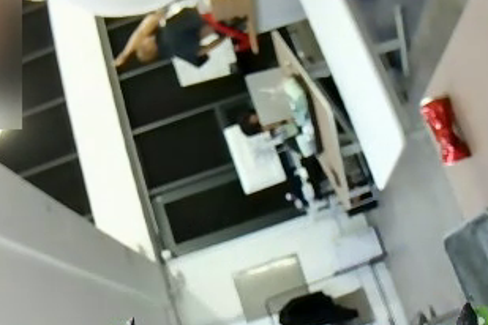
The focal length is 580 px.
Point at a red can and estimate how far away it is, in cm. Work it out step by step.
Pixel: (436, 109)
Edges: (432, 98), (457, 161)
Size in pixels = √((457 - 432)² + (161 - 98)²) = 68 px
Real size ≈ 12.0 cm
Distance = focal length × real size / size in pixels = 580 × 12.0 / 68 = 102.4 cm
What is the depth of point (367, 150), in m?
2.536
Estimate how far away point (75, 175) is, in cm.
508.8
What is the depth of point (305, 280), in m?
5.595
